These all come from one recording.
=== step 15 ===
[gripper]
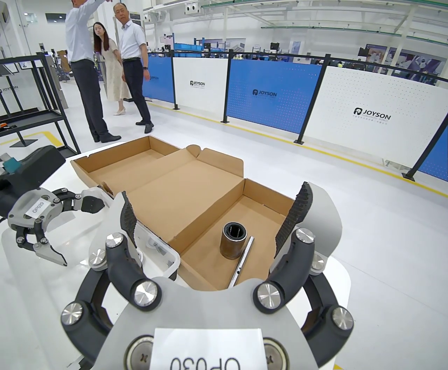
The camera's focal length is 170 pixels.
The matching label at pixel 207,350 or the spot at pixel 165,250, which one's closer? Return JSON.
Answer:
{"result": "matching label at pixel 207,350"}
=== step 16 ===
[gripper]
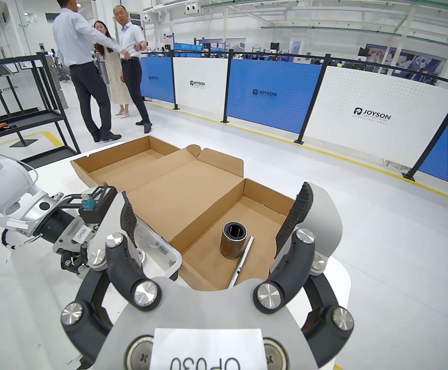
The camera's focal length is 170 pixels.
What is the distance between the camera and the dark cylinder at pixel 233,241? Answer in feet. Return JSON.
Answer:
{"result_ft": 1.1}
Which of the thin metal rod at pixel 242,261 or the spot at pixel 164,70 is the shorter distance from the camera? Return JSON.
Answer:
{"result": "thin metal rod at pixel 242,261"}
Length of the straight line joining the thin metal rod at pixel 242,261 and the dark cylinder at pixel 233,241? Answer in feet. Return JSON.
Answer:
{"result_ft": 0.2}
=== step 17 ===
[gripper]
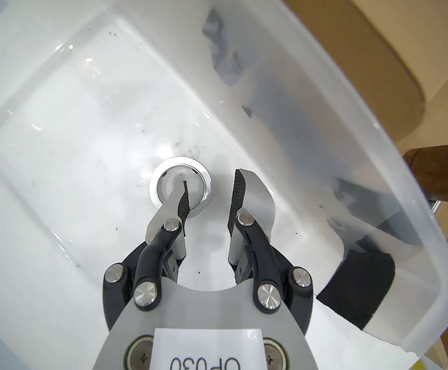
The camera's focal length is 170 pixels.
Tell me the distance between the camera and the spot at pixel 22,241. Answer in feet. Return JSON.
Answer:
{"result_ft": 0.5}
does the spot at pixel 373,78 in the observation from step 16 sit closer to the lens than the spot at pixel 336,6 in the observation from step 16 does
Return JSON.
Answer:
{"result": true}
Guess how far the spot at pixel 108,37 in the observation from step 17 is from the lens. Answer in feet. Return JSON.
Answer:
{"result_ft": 0.5}
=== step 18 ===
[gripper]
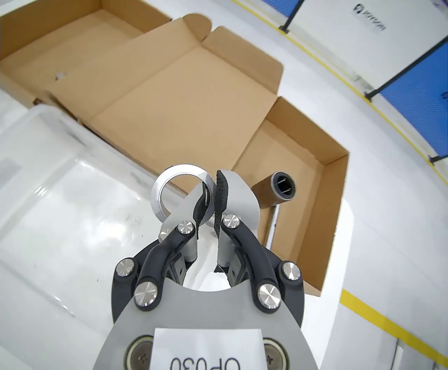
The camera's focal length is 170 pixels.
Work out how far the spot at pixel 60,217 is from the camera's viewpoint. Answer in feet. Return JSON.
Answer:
{"result_ft": 0.8}
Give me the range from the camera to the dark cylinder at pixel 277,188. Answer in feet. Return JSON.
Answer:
{"result_ft": 0.9}
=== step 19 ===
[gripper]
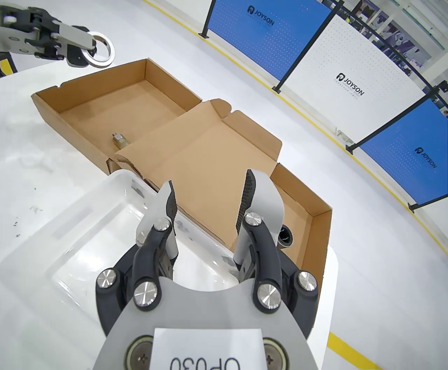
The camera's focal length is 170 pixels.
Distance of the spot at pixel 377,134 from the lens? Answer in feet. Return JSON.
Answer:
{"result_ft": 7.1}
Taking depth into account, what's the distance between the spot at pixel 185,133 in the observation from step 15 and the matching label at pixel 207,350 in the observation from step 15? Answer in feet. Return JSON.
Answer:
{"result_ft": 9.4}
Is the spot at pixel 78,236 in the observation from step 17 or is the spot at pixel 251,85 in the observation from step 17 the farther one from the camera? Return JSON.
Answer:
{"result": "spot at pixel 78,236 in the observation from step 17"}
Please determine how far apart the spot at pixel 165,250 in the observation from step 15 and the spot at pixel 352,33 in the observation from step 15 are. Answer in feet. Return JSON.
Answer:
{"result_ft": 15.8}
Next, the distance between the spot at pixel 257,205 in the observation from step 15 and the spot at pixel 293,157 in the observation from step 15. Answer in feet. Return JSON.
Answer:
{"result_ft": 6.5}
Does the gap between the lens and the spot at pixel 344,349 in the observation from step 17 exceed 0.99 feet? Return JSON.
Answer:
{"result": false}
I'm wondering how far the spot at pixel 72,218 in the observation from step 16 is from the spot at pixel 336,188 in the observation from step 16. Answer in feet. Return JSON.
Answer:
{"result_ft": 6.9}
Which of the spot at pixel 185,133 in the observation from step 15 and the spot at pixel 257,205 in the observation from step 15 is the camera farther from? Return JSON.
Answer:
{"result": "spot at pixel 185,133 in the observation from step 15"}
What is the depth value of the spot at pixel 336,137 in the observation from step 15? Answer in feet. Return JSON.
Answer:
{"result_ft": 7.7}
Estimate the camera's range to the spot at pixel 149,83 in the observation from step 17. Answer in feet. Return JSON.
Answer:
{"result_ft": 0.5}
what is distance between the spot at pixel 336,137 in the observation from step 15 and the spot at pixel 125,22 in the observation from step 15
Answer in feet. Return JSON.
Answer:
{"result_ft": 10.8}
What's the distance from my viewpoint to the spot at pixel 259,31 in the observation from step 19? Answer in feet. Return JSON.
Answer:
{"result_ft": 7.0}
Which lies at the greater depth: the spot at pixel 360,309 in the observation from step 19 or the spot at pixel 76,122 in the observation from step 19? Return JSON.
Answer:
{"result": "spot at pixel 360,309 in the observation from step 19"}
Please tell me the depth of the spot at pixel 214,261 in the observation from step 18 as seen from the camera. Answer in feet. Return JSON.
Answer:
{"result_ft": 0.9}
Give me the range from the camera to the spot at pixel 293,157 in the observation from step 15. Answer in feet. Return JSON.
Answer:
{"result_ft": 7.2}
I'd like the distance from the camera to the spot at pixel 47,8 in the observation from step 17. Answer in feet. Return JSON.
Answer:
{"result_ft": 0.4}
